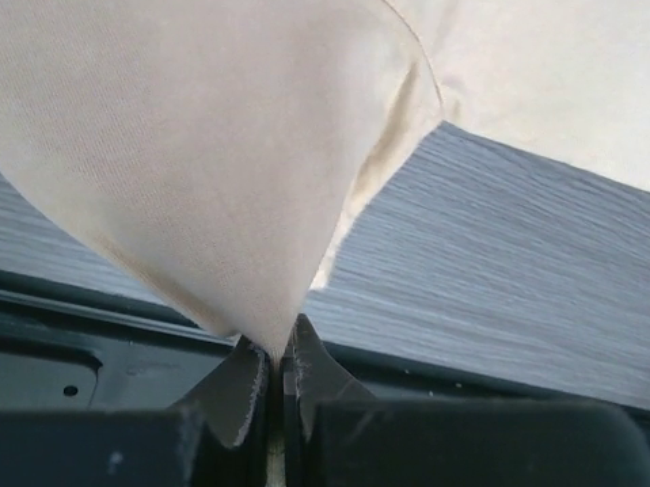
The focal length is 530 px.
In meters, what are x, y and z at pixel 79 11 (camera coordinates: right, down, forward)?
(-0.081, -0.076, 0.172)

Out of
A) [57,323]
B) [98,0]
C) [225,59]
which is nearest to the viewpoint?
[98,0]

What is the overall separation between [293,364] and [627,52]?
244 millimetres

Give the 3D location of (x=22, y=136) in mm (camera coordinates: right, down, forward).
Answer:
(-104, -37, 178)

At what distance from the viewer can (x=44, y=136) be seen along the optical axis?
0.586ft

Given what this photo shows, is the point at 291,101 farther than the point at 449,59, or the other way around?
the point at 449,59

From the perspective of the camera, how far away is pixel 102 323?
22.8 cm

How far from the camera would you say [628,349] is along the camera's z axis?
37.5 cm

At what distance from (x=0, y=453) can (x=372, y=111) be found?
0.682 feet

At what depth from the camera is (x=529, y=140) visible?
0.871ft

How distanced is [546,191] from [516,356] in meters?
0.109

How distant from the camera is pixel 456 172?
0.260 metres

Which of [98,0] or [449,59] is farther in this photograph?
[449,59]

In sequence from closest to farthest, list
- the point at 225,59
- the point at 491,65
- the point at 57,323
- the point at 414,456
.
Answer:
the point at 414,456 < the point at 225,59 < the point at 57,323 < the point at 491,65

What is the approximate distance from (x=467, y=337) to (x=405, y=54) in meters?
0.167

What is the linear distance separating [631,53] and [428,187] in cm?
11.6

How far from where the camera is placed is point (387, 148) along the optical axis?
0.236 meters

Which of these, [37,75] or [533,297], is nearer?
[37,75]

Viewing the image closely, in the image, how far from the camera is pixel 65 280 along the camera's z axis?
21.2cm

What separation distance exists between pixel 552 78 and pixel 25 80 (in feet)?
0.725

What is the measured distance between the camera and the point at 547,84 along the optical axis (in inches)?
10.01

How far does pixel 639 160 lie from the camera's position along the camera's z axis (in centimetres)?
29.7

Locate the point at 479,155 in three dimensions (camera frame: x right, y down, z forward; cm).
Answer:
(7.4, -4.2, 26.0)
